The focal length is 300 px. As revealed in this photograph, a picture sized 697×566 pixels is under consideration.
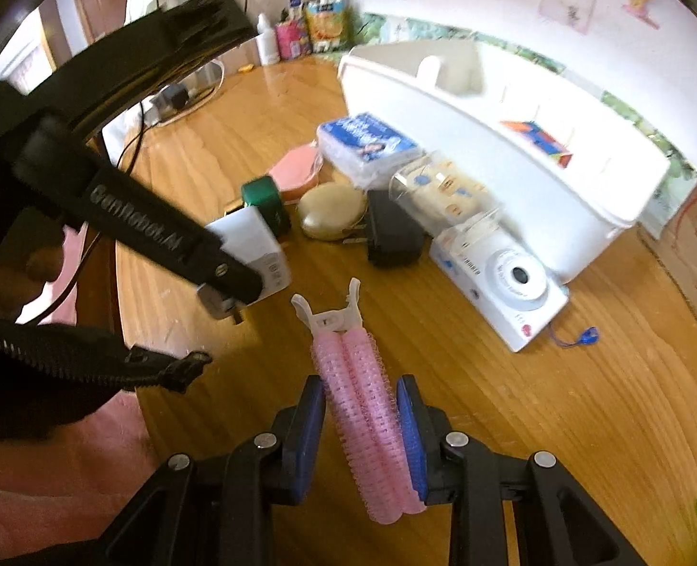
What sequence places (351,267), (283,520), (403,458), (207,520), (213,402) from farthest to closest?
(351,267) → (213,402) → (283,520) → (403,458) → (207,520)

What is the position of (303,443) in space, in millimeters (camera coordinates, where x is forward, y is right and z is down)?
(71, -13, 43)

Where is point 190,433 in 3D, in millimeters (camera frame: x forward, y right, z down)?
(151, -103, 93)

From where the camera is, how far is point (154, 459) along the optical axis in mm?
140

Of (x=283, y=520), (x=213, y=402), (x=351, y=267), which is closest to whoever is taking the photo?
(x=283, y=520)

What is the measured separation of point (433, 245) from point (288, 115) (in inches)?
11.11

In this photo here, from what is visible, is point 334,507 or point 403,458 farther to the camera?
point 334,507

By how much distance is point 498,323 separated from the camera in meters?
0.162

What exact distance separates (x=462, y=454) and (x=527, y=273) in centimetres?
14.0

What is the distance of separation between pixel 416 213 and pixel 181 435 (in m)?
0.210

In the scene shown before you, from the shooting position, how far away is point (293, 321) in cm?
18.5

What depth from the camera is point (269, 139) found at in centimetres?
30.8

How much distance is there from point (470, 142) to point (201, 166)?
0.287 m

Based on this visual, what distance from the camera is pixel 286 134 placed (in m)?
0.310

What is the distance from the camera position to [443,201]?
0.531 feet

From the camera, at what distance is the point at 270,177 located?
0.200 meters

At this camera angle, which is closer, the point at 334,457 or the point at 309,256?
the point at 334,457

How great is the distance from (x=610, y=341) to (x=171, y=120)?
67.1cm

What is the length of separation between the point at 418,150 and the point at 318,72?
0.369 metres

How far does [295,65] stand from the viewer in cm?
48.5

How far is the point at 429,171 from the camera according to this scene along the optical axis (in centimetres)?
17.3

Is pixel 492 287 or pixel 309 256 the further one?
pixel 309 256

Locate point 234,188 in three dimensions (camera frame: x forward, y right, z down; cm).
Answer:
(26.4, -11.2, -9.3)
